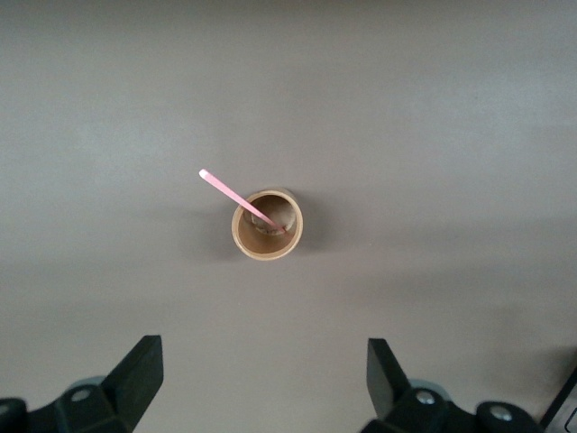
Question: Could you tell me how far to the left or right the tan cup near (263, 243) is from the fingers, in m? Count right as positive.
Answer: -0.022

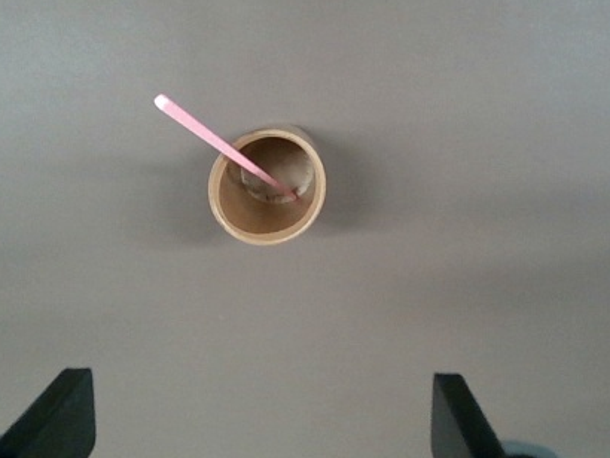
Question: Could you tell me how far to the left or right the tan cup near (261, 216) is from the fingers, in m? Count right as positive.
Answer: -0.022

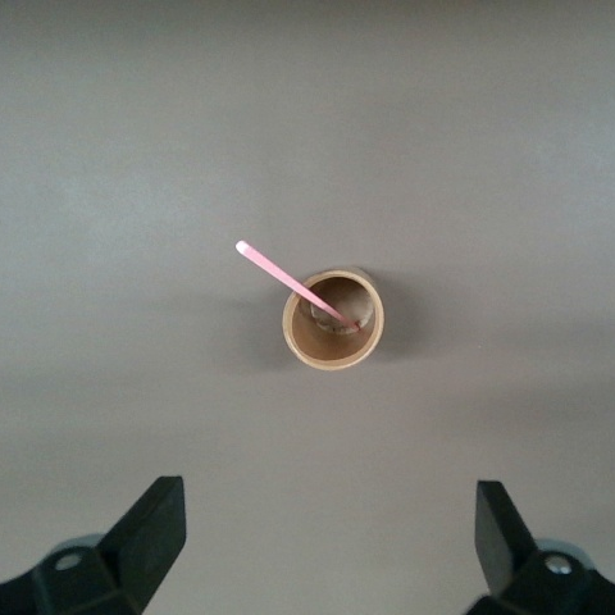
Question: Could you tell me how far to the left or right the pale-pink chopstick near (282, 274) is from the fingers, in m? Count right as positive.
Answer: -0.050

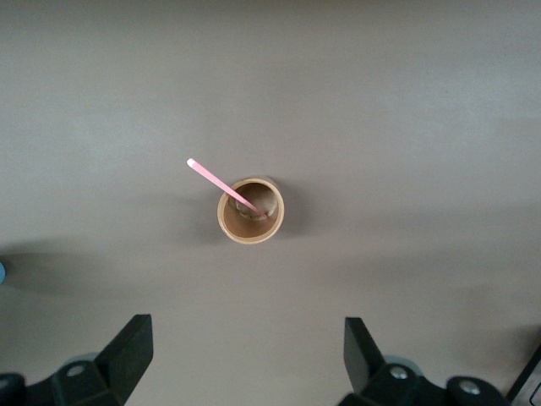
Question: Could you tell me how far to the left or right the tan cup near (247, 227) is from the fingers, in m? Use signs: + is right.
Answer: -0.022

